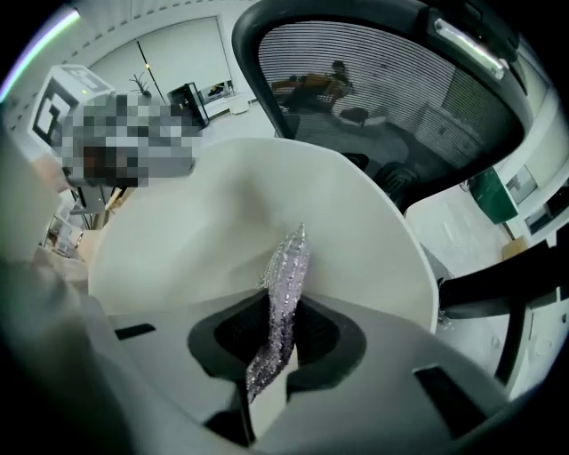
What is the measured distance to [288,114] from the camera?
0.627 feet

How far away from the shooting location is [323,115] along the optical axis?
18.7 centimetres

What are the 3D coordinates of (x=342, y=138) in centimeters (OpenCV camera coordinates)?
(11.7, -17.1, 22.6)

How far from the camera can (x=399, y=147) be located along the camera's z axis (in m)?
0.202

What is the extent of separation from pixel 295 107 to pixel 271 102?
4.0 cm

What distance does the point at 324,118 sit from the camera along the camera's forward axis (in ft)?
0.631

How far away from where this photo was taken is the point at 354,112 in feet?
0.547

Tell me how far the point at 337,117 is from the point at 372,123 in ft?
0.212

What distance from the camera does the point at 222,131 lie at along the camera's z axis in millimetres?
2142

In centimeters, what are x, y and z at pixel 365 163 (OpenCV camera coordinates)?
(19.8, -14.6, 27.8)

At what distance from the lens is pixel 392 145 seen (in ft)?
0.668

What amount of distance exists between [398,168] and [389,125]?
13.7cm

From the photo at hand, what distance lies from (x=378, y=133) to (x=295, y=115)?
157 mm

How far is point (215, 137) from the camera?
2.060 meters

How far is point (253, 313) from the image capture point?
0.248 ft

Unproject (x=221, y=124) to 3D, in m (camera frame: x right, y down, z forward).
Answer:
(-1.292, -2.094, 2.283)
